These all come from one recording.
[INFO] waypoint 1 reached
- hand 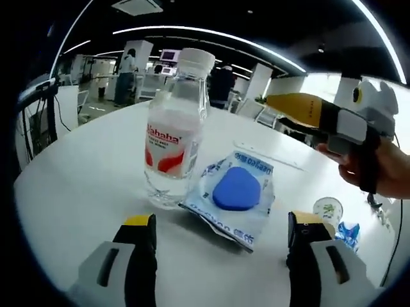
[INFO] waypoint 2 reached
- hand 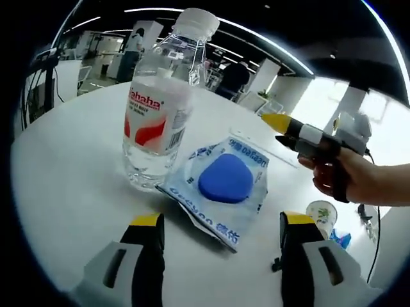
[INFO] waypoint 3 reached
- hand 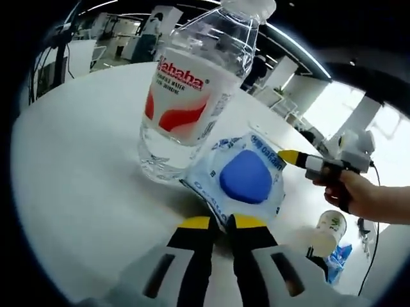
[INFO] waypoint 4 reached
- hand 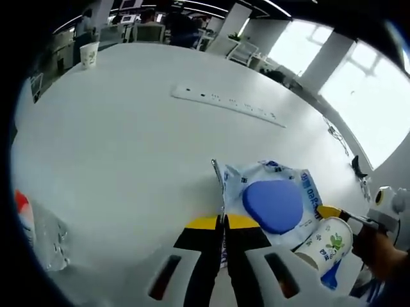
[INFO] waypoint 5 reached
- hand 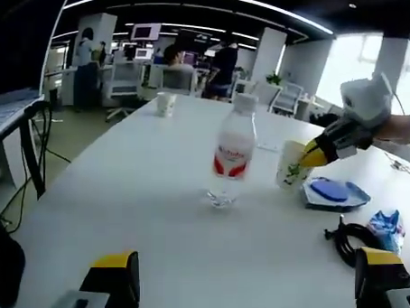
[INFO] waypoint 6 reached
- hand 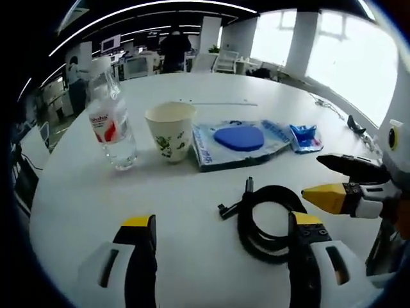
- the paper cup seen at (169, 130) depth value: 0.165 m.
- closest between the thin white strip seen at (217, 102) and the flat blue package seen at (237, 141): The flat blue package.
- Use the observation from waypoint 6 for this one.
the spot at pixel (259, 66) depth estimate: 2.521 m.
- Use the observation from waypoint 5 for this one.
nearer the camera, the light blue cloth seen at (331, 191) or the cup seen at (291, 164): The cup.
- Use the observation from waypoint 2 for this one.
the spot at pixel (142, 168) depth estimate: 0.110 m.
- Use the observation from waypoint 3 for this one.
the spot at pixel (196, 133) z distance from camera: 0.084 m.
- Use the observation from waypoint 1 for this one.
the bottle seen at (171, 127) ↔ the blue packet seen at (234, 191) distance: 0.149 m.
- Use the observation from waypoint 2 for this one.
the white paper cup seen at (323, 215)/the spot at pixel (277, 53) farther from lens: The spot at pixel (277, 53).
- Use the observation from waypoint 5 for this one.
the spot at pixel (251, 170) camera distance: 0.419 m.
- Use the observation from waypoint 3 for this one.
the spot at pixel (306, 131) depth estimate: 2.261 m.
